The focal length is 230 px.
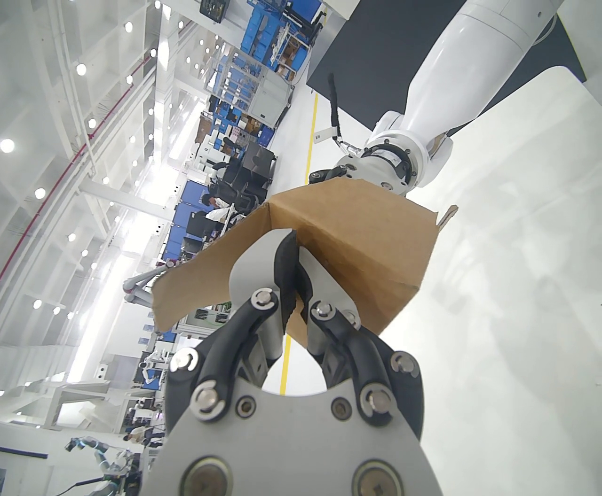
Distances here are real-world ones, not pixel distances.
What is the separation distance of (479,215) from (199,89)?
33.544 ft

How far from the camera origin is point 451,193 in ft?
1.51

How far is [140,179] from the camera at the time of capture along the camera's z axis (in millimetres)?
8123

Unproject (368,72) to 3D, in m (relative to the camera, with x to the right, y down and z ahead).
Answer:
(0.293, -0.698, 0.844)

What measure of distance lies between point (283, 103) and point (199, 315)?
5.23 m

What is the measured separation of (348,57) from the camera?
32.12 inches

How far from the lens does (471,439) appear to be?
0.31 meters

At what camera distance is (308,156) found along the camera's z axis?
3.15 meters

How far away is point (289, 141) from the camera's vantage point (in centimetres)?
439.3

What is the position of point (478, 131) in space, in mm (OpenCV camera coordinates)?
(385, -250, 443)

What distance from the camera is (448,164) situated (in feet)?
1.60

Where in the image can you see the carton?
[367,234]

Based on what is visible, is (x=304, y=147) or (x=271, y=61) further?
(x=271, y=61)

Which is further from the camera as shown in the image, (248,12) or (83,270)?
(83,270)

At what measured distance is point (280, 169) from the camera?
166.28 inches

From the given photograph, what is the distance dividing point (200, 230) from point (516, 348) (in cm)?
341.7

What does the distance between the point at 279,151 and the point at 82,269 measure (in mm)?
7627

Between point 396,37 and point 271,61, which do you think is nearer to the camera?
point 396,37
